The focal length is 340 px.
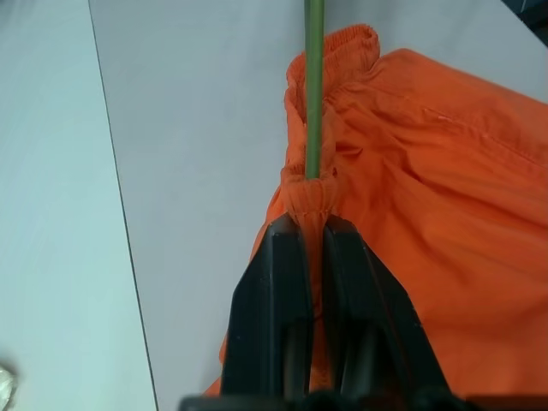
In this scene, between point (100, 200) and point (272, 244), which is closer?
point (272, 244)

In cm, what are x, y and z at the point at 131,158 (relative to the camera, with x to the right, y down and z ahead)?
(-14.7, -4.8, 35.0)

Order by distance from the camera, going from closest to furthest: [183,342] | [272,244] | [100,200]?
[272,244] < [183,342] < [100,200]

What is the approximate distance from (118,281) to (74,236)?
0.082 metres

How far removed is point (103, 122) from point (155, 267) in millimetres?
192

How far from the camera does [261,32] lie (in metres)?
0.337

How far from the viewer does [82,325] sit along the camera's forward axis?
309 millimetres

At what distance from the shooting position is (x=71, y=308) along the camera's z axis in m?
0.319

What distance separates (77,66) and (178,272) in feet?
1.071

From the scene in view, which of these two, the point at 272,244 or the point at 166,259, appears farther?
the point at 166,259

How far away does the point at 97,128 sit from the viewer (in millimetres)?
383

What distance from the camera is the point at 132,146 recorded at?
1.162 feet

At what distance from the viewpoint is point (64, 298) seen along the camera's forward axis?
0.326 meters

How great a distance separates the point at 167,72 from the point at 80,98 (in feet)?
0.421

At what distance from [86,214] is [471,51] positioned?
376 mm

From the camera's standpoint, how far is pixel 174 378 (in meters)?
0.265

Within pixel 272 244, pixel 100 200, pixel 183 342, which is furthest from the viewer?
pixel 100 200

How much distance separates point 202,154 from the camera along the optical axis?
0.316m

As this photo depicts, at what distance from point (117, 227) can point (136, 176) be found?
53 mm

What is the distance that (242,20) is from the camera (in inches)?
13.82

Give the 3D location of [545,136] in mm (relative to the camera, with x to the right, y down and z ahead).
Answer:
(152, -38, 187)

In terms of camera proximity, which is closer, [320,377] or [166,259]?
[320,377]

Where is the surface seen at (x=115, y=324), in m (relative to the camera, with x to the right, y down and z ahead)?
(-0.140, 0.107, 0.296)
